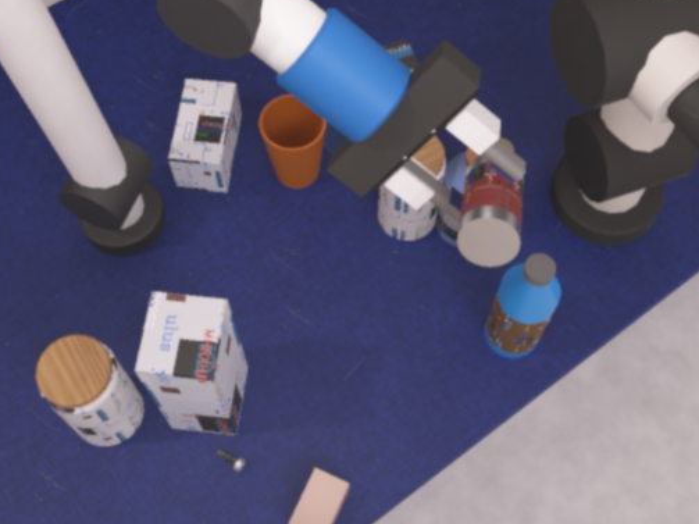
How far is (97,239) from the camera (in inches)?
42.34

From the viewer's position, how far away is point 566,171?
111.2 centimetres

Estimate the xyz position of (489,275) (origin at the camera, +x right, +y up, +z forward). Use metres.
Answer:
(0.164, -0.016, 1.094)

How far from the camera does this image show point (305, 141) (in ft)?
3.732

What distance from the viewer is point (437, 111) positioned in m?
0.702

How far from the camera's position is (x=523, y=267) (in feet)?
3.049

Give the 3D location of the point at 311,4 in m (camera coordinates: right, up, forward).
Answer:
(-0.028, 0.188, 0.683)

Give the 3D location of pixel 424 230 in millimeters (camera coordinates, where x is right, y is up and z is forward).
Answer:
(87, 37, 1093)

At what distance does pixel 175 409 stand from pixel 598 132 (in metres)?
0.518

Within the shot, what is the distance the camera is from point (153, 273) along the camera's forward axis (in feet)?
3.593

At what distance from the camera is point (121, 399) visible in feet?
3.061

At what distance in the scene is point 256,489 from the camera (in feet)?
3.257

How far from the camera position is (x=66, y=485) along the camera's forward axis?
99.5 cm
